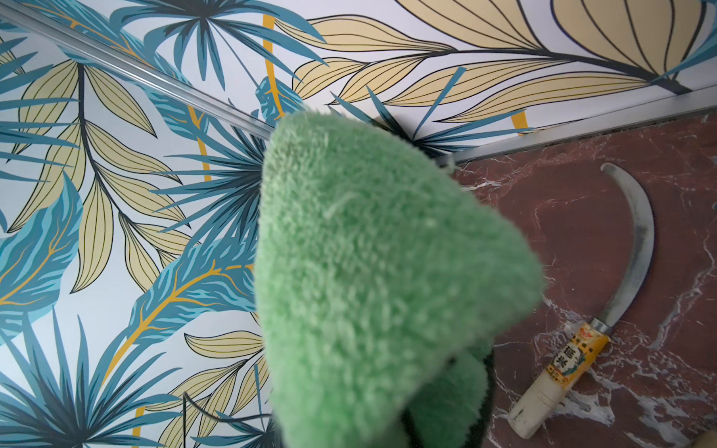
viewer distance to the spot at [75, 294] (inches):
22.5
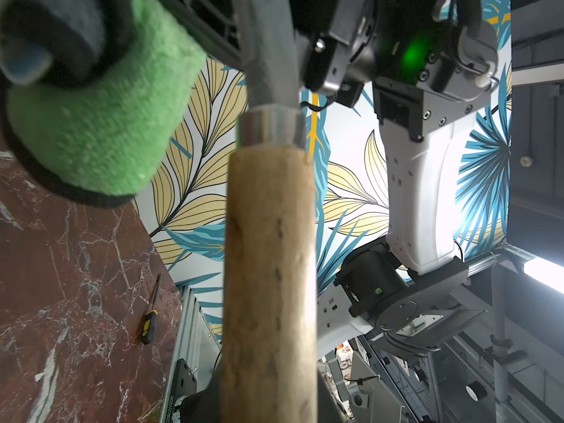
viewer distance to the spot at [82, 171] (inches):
3.1
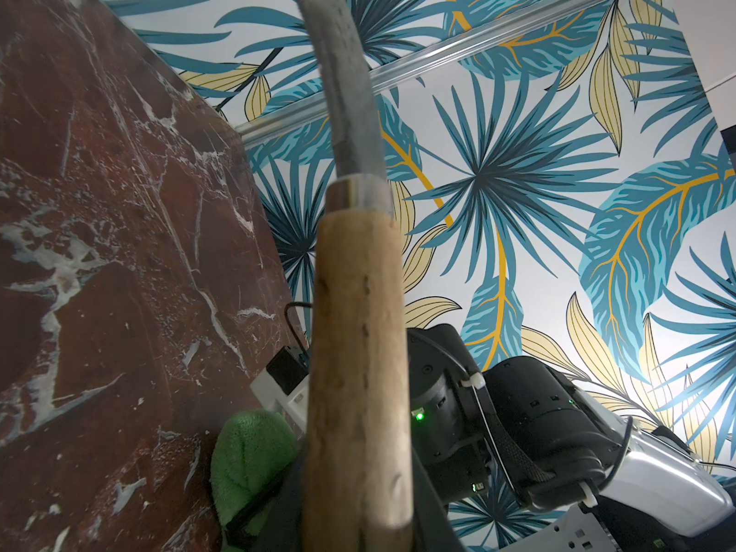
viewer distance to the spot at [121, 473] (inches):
7.1
